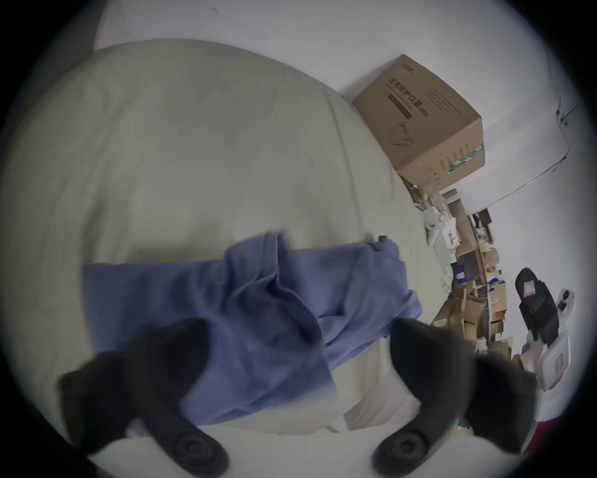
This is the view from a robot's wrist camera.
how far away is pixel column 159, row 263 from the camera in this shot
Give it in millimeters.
Approximately 127 mm.

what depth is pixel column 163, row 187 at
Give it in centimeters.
It's about 14.9 cm away.

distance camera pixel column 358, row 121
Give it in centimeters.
Somewhere near 67.7 cm.

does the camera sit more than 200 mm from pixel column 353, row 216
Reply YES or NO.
YES

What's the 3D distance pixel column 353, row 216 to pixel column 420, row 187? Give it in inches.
I get 32.3 in.

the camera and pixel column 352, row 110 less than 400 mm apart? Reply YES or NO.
NO

